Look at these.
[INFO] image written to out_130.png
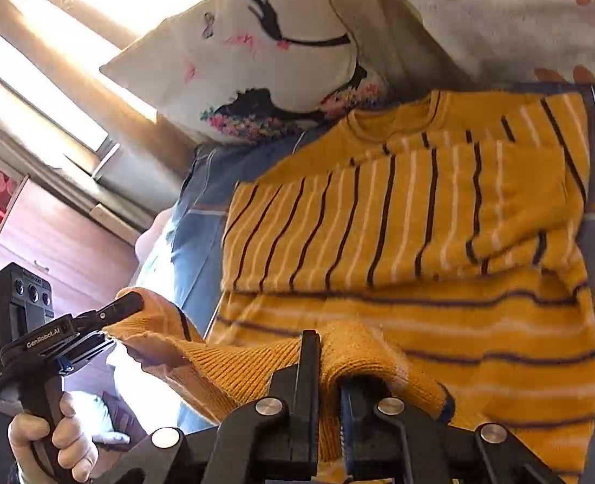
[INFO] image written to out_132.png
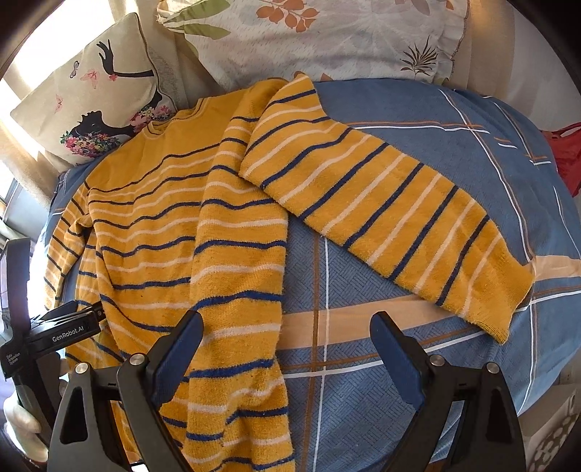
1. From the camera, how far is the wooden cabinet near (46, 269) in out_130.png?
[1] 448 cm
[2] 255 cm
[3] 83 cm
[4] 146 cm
4
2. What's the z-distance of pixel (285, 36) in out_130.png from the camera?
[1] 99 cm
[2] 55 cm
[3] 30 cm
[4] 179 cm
3
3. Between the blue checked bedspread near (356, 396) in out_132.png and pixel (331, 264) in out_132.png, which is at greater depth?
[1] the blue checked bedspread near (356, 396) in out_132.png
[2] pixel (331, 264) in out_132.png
2
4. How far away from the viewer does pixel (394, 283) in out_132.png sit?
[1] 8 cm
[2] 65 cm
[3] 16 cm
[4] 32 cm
3
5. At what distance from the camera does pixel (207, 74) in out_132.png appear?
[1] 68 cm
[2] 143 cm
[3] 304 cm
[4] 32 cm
4
